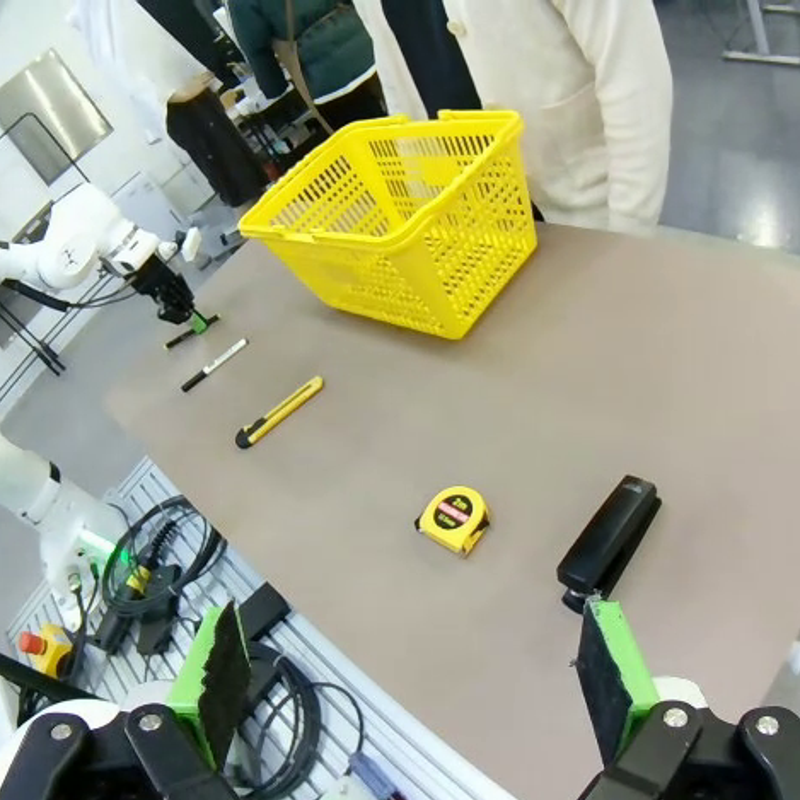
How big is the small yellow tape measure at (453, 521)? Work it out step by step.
Physical size ≈ 5.9 cm
Edges: (439, 542), (476, 491)
Size in pixels = √((476 − 439)² + (542 − 491)²) = 63 px
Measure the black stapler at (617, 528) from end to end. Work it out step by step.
Physical size ≈ 11.8 cm
Edges: (567, 604), (647, 483)
Size in pixels = √((647 − 567)² + (604 − 483)²) = 145 px
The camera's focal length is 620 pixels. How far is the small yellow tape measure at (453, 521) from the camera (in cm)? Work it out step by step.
Distance = focal length × physical size ÷ size in pixels = 620 × 5.9 ÷ 63 = 58.1 cm
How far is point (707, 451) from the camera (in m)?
0.51
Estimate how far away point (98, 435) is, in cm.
300.6
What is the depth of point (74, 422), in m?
3.25
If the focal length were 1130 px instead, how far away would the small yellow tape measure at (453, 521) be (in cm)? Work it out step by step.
Distance = focal length × physical size ÷ size in pixels = 1130 × 5.9 ÷ 63 = 105.8 cm
